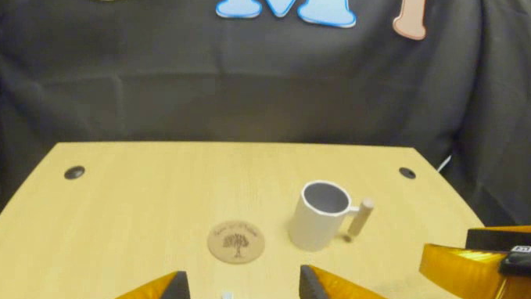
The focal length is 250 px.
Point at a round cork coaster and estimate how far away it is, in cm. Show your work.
Location: (235, 235)
Edge pixels: (207, 242), (264, 242)
Size in the image = 264 − 207 = 57 px
Actual size ≈ 9.6 cm
Distance from the camera = focal length × actual size ÷ size in the image = 250 × 9.6 ÷ 57 = 42.1 cm
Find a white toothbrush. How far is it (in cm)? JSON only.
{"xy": [227, 294], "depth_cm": 31.7}
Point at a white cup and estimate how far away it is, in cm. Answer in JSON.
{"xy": [307, 229], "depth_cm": 38.2}
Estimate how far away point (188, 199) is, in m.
0.497
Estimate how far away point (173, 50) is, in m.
0.642
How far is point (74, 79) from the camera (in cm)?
64.7
